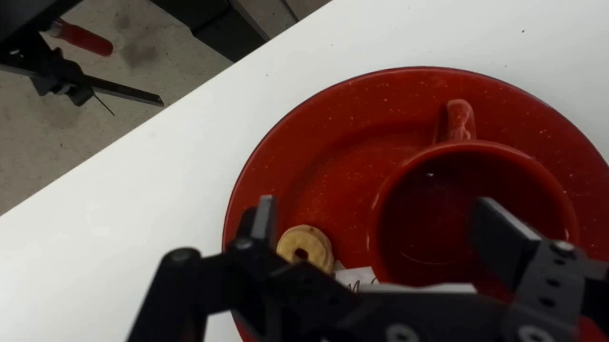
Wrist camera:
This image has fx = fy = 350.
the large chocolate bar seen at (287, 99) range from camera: not found
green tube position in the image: not visible
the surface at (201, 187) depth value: 28.4 cm
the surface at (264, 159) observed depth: 25.4 cm
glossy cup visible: yes
